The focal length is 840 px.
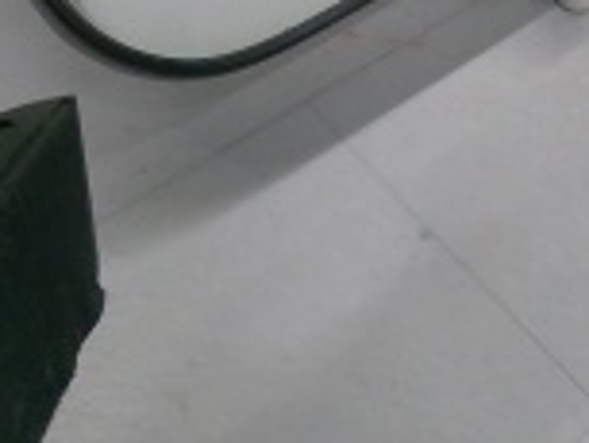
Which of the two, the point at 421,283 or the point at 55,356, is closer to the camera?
the point at 55,356

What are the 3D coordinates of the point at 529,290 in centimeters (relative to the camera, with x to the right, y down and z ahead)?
(4.8, 1.4, 16.7)

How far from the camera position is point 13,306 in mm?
85

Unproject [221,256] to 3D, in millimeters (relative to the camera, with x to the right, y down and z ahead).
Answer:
(-14, 7, 171)

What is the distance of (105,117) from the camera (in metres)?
0.190

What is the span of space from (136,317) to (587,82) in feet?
0.384

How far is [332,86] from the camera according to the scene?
0.194 meters

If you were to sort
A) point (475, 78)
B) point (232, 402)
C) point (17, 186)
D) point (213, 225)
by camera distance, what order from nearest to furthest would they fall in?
point (17, 186) → point (232, 402) → point (213, 225) → point (475, 78)

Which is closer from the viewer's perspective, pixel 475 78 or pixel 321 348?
pixel 321 348

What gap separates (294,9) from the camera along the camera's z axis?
0.532 ft

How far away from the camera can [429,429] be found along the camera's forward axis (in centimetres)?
15.2

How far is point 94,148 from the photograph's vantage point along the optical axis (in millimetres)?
185

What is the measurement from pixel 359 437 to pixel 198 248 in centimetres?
5.1

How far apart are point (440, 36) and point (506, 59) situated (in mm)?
17

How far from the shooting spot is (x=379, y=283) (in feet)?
0.551

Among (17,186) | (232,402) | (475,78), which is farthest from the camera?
(475,78)

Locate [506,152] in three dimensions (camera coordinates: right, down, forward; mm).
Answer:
(48, -15, 185)

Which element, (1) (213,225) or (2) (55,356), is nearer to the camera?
(2) (55,356)

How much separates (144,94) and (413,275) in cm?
7.4

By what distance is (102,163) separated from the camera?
18.3 cm

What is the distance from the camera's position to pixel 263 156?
0.604 ft

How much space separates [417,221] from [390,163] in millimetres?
16
